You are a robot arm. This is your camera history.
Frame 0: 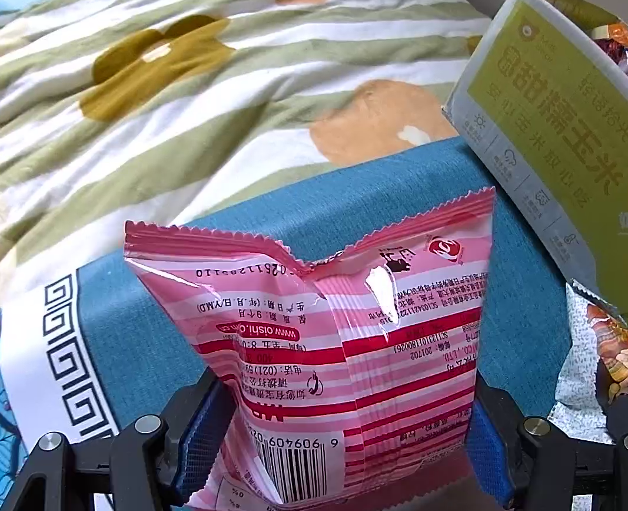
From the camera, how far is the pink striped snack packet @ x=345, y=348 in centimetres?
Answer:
7.6 cm
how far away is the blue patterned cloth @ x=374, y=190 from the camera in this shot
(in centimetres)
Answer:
21.9 cm
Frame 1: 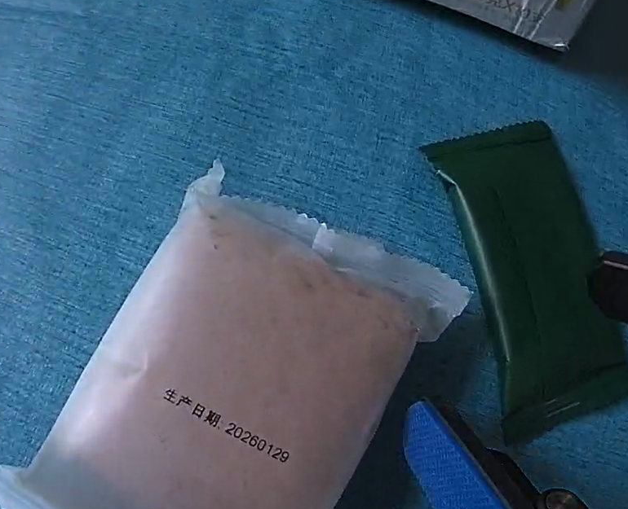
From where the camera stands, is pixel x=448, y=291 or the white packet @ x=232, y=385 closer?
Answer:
the white packet @ x=232, y=385
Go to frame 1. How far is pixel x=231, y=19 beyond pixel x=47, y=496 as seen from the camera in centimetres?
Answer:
8.1 cm
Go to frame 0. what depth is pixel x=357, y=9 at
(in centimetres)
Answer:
63.3 cm
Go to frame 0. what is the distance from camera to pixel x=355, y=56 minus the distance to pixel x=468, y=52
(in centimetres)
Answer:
-8.3 cm
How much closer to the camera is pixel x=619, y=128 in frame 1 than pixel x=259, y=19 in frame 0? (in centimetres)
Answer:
37.4 cm
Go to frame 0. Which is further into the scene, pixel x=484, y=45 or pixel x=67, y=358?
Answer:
pixel x=484, y=45
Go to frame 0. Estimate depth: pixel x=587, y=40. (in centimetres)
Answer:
11.8 cm
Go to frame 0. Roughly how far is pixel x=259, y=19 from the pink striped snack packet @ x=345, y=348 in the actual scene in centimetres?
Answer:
66.6 cm
